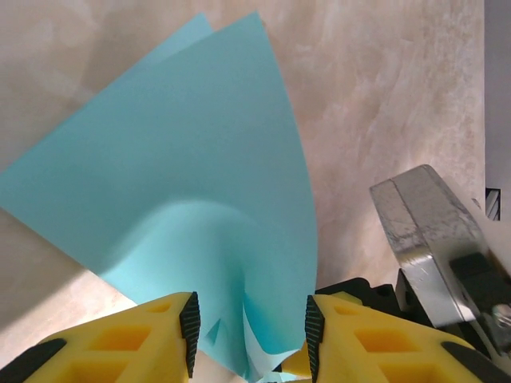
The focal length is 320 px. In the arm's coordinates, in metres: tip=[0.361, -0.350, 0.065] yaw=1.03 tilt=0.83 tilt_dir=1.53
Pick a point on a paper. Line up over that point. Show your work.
Paper: at (171, 187)
Spot straight below the gripper: (174, 270)
Offset right in the picture: about -0.002 m
Offset up in the picture: about 0.034 m
Picture right, in the arm's axes = (cos(yaw), sin(yaw)) = (cos(1.03), sin(1.03)) = (0.515, 0.857)
Picture up, in the arm's axes = (-sin(yaw), cos(yaw)) = (-0.857, 0.515)
Move = offset right * picture right + offset up * picture up = -0.002 * (0.515, 0.857) + 0.034 * (-0.857, 0.515) = (-0.030, 0.016) m
Goal = tip + move = (0.361, -0.350) + (-0.030, 0.016) = (0.331, -0.334) m
Length of the move = sqrt((-0.030)^2 + 0.016^2) = 0.034 m
Lined up before moving (within 0.02 m)? 0.034 >= 0.02, so no
